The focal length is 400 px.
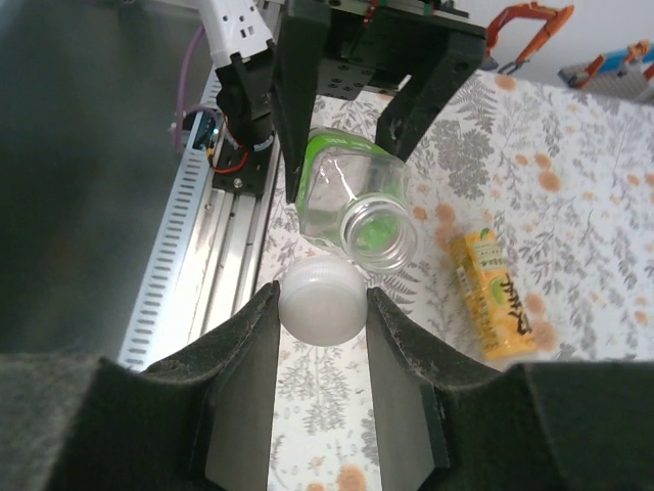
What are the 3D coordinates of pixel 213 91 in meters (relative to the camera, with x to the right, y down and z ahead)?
(-0.179, -0.235, 0.616)

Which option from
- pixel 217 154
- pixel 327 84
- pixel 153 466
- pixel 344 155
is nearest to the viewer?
pixel 153 466

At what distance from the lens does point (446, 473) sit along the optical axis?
2.36 inches

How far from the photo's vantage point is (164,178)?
543mm

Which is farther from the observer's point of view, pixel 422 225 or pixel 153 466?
pixel 422 225

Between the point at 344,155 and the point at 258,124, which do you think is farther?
the point at 258,124

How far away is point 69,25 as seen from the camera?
0.635m

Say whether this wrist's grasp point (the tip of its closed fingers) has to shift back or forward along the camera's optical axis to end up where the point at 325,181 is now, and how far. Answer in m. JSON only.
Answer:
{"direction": "forward", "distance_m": 0.046}

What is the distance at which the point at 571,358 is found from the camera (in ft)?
1.705

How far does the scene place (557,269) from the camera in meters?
0.576

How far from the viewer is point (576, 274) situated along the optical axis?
577 mm

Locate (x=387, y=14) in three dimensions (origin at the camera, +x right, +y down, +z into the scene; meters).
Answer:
(0.028, -0.110, 0.192)

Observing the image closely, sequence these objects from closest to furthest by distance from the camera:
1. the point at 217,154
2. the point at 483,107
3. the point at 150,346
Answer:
1. the point at 150,346
2. the point at 217,154
3. the point at 483,107

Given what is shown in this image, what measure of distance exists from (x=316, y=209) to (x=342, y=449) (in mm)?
336

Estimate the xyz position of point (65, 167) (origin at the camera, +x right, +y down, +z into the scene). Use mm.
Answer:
(-349, -102, 528)

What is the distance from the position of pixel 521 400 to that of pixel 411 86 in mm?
225

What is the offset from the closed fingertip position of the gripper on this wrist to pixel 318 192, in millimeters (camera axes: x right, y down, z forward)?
(-4, -44, 49)

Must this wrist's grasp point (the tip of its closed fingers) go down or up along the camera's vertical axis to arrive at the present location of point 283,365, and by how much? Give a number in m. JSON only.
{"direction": "down", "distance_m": 0.121}

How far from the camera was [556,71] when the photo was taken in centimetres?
80.3

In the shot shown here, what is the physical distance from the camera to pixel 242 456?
80 millimetres

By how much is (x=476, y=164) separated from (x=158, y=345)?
1.723 feet

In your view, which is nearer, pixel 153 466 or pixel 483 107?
pixel 153 466

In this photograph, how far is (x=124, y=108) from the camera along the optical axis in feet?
1.908

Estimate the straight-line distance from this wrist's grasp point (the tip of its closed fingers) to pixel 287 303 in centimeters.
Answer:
1.6

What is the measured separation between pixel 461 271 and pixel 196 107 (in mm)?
444

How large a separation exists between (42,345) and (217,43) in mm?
378

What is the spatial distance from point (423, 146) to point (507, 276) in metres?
0.254
